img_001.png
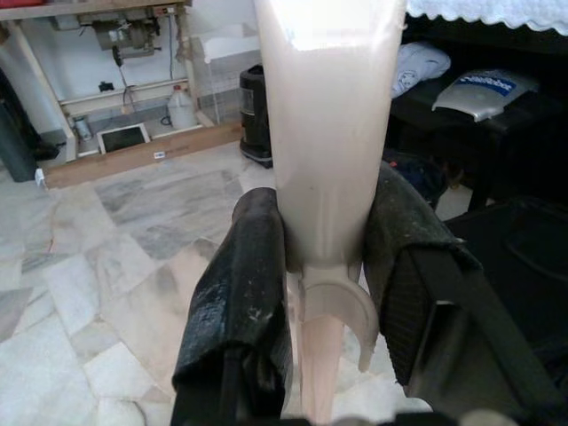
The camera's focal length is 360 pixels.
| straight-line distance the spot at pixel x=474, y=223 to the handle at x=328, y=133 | 94.7 cm |
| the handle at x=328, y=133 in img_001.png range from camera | 6.3 cm |
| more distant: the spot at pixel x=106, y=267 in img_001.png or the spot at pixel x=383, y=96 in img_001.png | the spot at pixel x=106, y=267 in img_001.png |
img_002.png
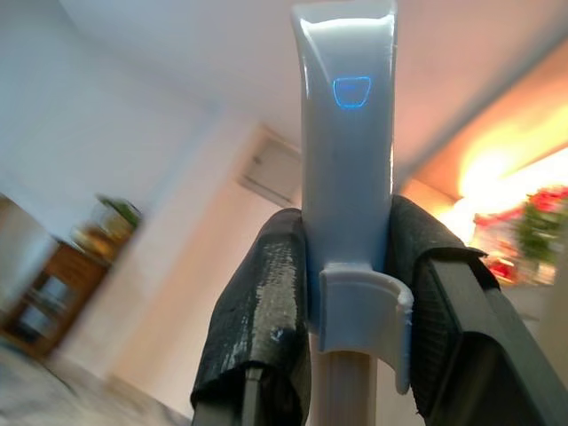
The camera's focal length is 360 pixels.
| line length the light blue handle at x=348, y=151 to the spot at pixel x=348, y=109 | 0.9 cm |
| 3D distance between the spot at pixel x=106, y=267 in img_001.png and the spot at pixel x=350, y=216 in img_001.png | 128.8 cm |
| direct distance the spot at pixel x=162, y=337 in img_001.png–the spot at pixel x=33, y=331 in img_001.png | 38.1 cm |
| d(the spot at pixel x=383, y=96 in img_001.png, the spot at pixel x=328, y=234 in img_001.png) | 2.9 cm |
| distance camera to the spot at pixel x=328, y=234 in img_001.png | 7.5 cm |
